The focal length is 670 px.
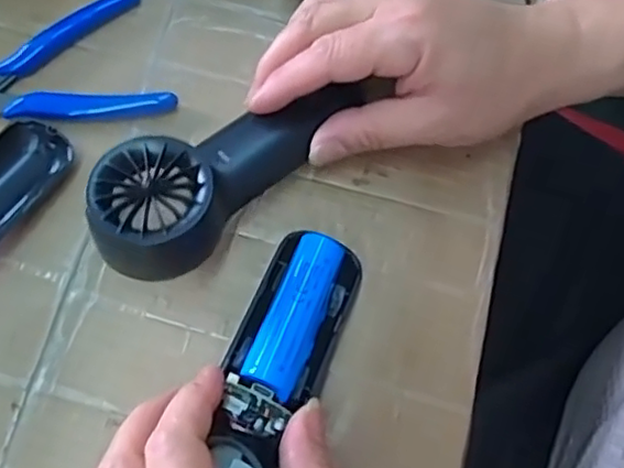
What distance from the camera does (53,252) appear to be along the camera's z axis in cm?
32.7

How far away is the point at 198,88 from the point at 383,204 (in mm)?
117

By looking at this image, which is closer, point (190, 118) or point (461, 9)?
point (461, 9)

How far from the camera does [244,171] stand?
31.2 centimetres

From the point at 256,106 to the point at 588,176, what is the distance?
0.973 feet

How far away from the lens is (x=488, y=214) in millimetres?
354

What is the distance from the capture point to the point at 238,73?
1.188 feet

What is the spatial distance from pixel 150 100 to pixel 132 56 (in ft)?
0.129

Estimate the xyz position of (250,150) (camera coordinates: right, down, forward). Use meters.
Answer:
(-0.030, -0.040, 0.315)

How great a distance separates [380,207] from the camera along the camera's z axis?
34.8 centimetres

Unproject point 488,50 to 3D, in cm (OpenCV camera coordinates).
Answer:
(7.6, -8.1, 30.0)

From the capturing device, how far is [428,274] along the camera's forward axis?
343 millimetres

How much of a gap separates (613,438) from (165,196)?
0.224 metres

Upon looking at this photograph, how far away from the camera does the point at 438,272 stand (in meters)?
0.344

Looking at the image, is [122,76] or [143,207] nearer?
[143,207]

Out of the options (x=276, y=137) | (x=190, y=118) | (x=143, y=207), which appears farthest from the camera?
(x=190, y=118)

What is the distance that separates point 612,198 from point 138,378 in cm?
36.5

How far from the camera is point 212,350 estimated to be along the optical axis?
1.058 ft

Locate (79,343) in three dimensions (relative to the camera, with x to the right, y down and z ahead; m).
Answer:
(-0.112, 0.052, 0.318)

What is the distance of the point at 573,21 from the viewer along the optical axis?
32.1 cm

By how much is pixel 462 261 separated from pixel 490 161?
0.056 meters

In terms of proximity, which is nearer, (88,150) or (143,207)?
(143,207)

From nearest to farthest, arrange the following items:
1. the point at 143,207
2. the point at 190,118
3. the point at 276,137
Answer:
the point at 143,207 < the point at 276,137 < the point at 190,118
